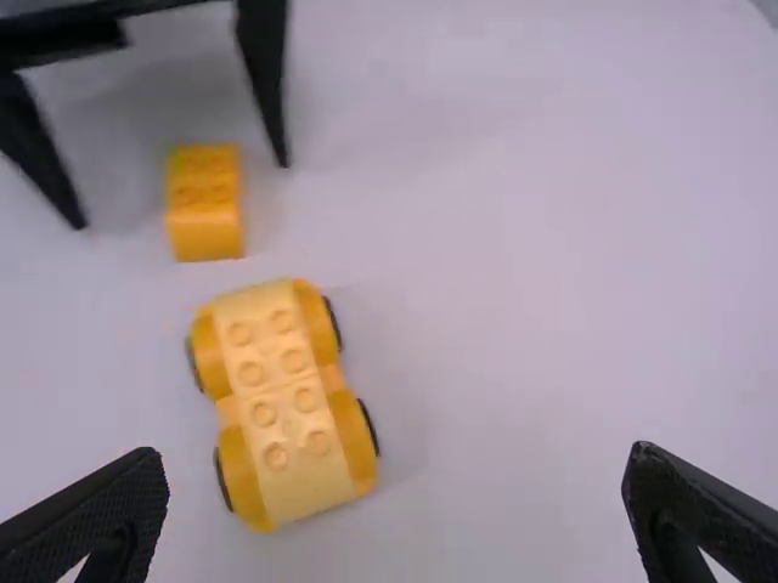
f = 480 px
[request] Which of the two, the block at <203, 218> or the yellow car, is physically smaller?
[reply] block
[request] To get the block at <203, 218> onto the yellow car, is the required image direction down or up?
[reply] down
